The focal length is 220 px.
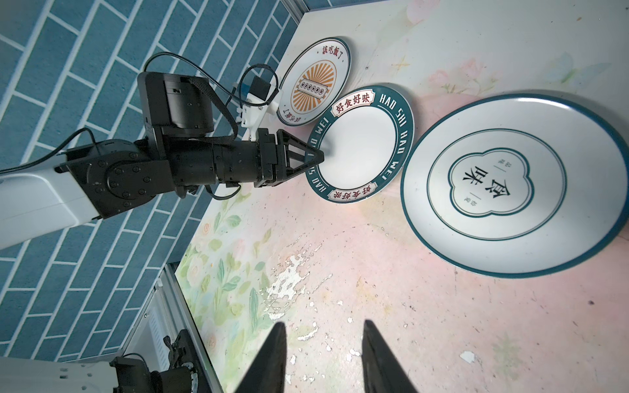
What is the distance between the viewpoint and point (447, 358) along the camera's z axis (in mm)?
225

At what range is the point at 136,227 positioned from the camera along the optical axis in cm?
52.7

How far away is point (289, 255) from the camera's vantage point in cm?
37.3

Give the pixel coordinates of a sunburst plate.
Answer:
(314, 88)

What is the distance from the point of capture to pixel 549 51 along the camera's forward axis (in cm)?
24.4

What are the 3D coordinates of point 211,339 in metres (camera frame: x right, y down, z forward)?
(-0.203, 0.246, 0.427)

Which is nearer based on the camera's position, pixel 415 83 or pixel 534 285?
pixel 534 285

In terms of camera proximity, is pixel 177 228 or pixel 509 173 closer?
pixel 509 173

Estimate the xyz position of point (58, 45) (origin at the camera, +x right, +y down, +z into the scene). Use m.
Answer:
(-0.412, -0.233, 0.352)

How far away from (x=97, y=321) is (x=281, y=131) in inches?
26.51

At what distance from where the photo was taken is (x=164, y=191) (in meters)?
0.24

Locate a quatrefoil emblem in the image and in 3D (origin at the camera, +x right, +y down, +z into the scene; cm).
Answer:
(511, 183), at (20.3, -1.9, 23.1)

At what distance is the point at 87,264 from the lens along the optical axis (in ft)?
1.62

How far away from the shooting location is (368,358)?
0.254 ft

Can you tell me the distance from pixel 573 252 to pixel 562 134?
4.28 inches

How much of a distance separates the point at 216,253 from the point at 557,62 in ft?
1.96

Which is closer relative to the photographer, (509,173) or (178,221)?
(509,173)

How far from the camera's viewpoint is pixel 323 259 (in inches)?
13.14

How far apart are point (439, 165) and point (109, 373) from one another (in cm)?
50.0
